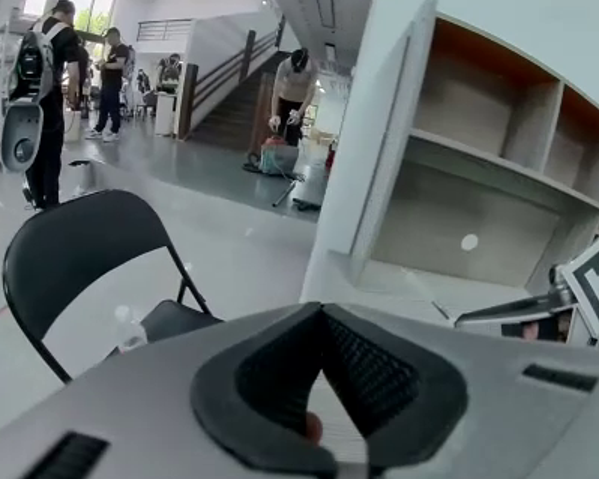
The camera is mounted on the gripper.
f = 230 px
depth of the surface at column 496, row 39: 21 cm
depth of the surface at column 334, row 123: 418 cm
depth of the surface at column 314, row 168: 331 cm
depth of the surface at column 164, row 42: 283 cm
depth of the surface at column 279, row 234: 182 cm
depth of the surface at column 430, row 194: 48 cm
